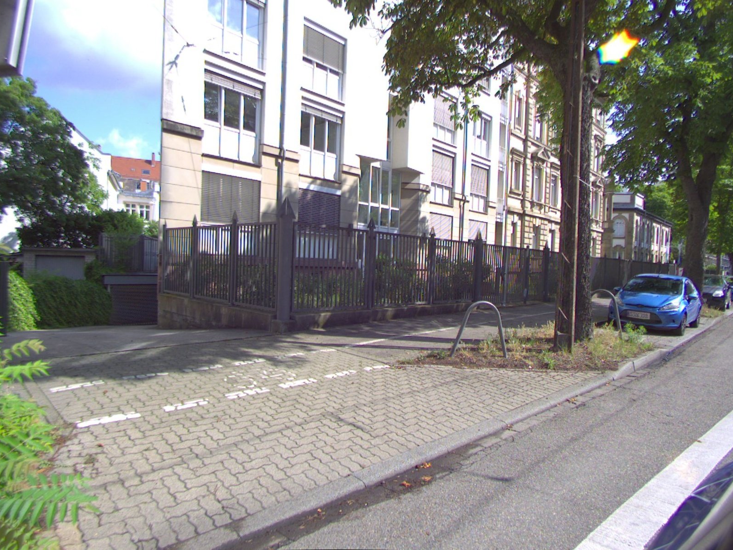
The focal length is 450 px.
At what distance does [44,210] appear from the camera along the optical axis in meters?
25.6

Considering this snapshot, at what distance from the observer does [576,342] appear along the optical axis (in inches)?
308

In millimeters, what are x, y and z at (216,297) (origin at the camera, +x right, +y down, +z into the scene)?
(-4078, 575, 12089)

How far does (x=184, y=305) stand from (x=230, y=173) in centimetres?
483

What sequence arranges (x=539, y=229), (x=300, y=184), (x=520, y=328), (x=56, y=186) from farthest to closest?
1. (x=539, y=229)
2. (x=56, y=186)
3. (x=300, y=184)
4. (x=520, y=328)

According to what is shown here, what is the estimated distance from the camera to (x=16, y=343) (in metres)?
6.72

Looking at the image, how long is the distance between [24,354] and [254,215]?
31.4 feet

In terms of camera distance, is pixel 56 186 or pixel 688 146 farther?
pixel 56 186

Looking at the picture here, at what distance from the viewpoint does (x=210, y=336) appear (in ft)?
25.6

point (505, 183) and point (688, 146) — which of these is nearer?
point (688, 146)

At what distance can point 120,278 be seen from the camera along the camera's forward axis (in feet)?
79.0

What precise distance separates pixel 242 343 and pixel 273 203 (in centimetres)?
886

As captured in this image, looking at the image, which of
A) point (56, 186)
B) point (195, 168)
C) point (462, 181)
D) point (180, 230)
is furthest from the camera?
point (56, 186)

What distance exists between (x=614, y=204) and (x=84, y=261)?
50752mm

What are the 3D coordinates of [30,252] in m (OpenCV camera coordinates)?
(-17.62, -1.11, 22.79)

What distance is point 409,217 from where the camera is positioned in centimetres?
2148

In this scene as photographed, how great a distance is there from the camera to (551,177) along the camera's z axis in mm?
32711

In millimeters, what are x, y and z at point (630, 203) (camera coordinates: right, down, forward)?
(28459, -7458, 50913)

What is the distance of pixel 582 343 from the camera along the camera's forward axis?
8.18 metres

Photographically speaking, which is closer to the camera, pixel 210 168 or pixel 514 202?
pixel 210 168

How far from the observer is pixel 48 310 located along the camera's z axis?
13.5 metres

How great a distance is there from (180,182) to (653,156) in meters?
18.9

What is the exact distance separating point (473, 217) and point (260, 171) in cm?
1396
